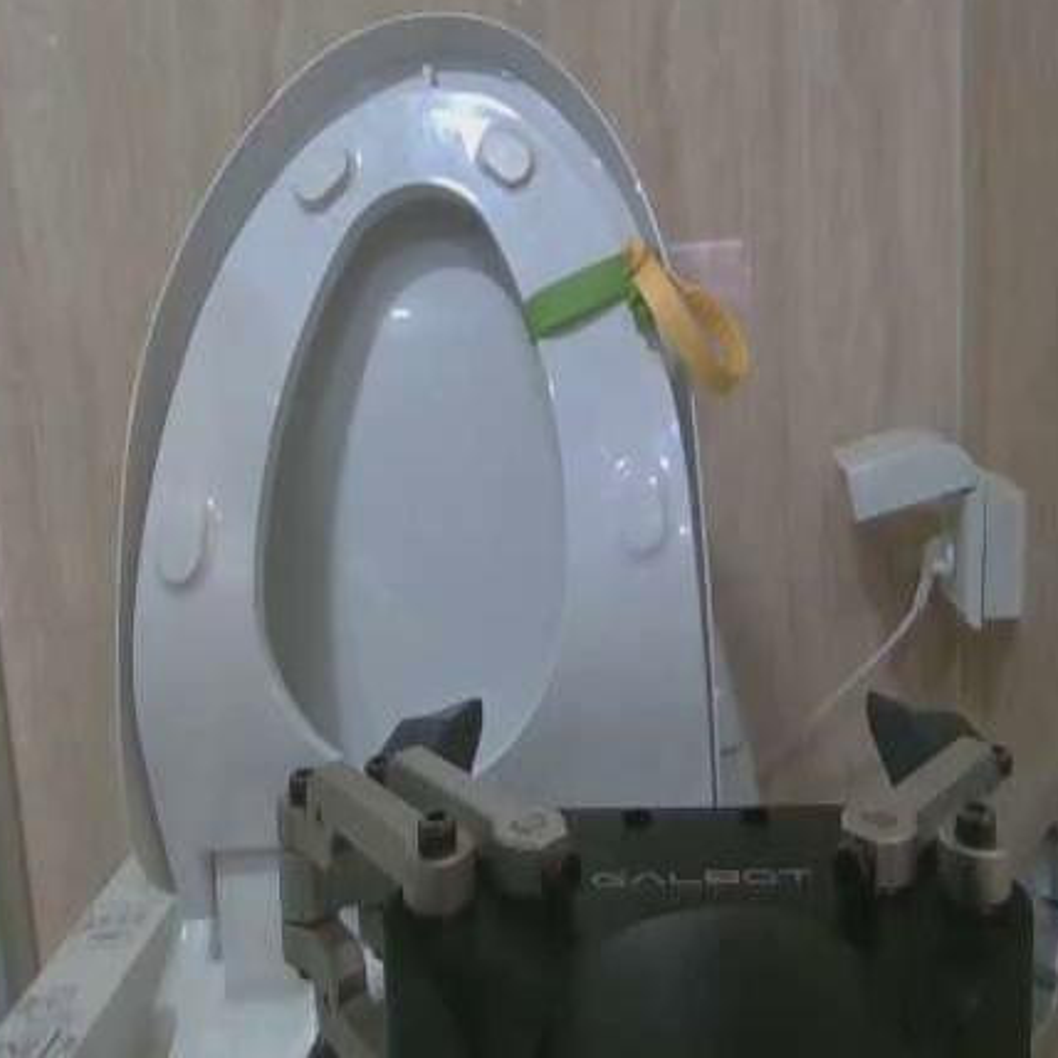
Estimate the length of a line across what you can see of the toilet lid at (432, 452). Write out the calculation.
Actual span ≈ 38.5 cm
Opposite edges: (128, 477), (687, 432)
Span in pixels = sqrt((687 - 128)^2 + (477 - 432)^2) = 561 px
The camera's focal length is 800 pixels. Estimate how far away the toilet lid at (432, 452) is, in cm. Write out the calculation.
Distance from the camera = focal length * actual span / span in pixels = 800 * 38.5 / 561 = 54.9 cm
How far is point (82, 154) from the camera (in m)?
0.863
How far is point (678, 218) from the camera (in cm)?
85.4
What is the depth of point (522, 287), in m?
0.542
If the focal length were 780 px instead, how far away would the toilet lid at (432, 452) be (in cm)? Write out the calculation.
Distance from the camera = focal length * actual span / span in pixels = 780 * 38.5 / 561 = 53.5 cm
